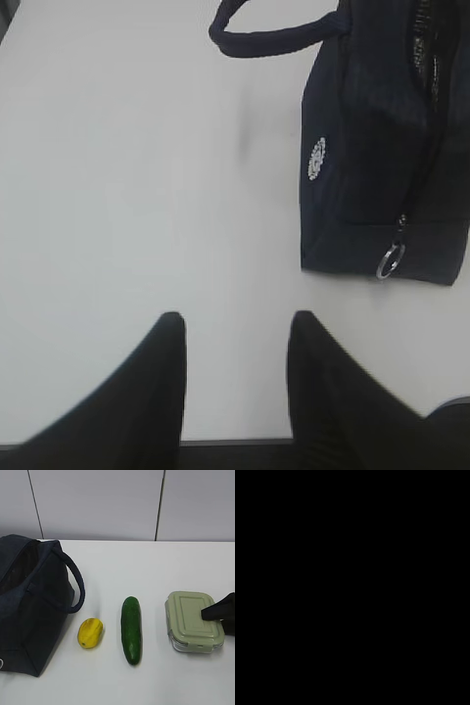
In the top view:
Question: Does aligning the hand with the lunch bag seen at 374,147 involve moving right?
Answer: Yes

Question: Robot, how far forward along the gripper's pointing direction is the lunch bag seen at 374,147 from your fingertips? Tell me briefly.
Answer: Roughly 20 centimeters ahead of the tips.

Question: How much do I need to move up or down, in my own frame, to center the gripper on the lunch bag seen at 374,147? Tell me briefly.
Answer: Go 1 centimeter up.

